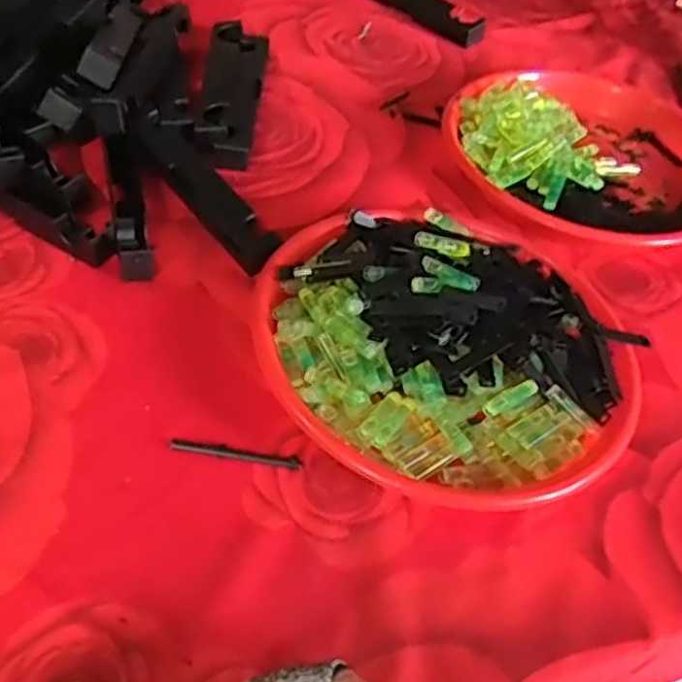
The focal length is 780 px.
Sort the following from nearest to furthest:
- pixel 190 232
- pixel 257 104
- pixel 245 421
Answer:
pixel 245 421 → pixel 190 232 → pixel 257 104

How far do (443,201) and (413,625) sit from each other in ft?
1.24

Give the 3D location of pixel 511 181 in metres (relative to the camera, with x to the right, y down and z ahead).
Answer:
(0.142, -0.135, 0.667)

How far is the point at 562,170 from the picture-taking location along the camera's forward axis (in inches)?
26.60

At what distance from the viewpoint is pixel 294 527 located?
44.8 cm

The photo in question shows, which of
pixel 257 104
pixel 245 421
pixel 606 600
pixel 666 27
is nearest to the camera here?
pixel 606 600

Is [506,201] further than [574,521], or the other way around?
[506,201]

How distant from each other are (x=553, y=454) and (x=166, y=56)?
1.603ft

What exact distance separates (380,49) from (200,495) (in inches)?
22.42

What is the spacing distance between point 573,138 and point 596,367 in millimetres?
310

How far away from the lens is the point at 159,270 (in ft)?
1.88

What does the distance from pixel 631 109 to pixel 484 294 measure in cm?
36.7

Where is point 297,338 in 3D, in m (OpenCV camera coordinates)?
(-0.028, -0.002, 0.496)

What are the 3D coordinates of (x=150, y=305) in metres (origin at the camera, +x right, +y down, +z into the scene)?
(-0.137, -0.025, 0.546)

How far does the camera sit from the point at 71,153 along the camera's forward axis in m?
0.64

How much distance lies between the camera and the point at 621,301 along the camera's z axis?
625 mm

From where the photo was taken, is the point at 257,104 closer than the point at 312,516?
No

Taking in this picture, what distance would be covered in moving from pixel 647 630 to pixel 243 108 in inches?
20.39

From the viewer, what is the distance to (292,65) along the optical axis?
793mm

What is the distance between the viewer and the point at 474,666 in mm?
413

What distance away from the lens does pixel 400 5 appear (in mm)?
887

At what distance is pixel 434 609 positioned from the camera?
1.403 feet
